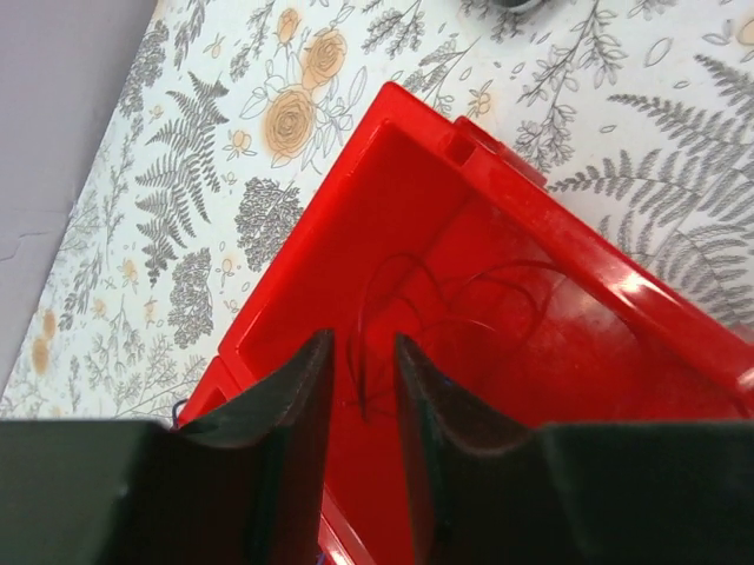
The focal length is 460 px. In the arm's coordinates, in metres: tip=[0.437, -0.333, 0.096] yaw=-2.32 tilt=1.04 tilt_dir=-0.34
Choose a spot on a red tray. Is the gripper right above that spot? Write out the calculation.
Red tray: at (432, 238)
Spot straight below the gripper: (452, 332)
Offset right in the picture ≈ -0.006 m
Offset up in the picture ≈ 0.042 m
Picture right, in the arm's axes = (cos(yaw), sin(yaw)) = (cos(-2.32), sin(-2.32)) = (-0.681, -0.732)
Picture up, in the arm's axes = (-sin(yaw), cos(yaw)) = (0.732, -0.681)
Move = offset right × picture right + offset up × picture up = -0.006 × (-0.681, -0.732) + 0.042 × (0.732, -0.681) = (0.035, -0.024) m
Target = tip + move = (0.437, -0.333) + (0.035, -0.024) = (0.472, -0.357) m
Length of the move = √(0.035² + (-0.024)²) = 0.042 m
Lined up (within 0.02 m)? 0.042 ≥ 0.02, so no
